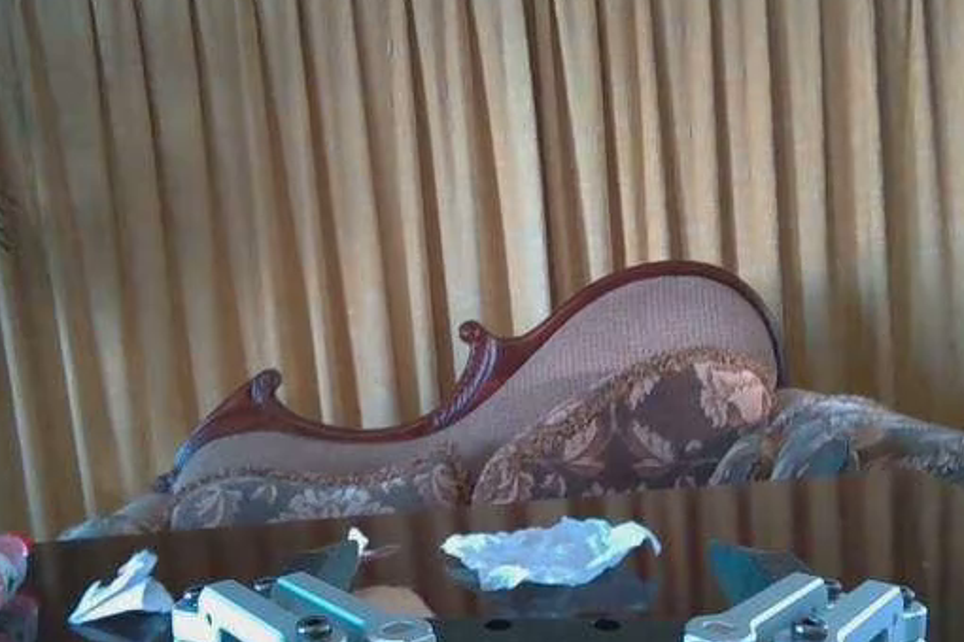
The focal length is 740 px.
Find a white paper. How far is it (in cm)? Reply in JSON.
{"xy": [568, 554], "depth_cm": 60.0}
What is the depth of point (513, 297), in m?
2.474
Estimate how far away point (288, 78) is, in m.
2.420
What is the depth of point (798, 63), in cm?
241.7
